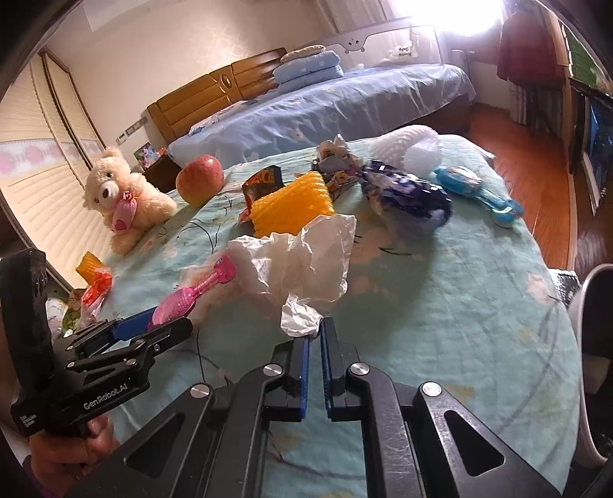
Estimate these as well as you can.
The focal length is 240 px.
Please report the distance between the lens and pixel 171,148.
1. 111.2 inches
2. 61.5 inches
2
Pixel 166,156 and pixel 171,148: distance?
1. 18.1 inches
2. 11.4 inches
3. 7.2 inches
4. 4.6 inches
3
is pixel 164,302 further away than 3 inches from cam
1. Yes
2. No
1
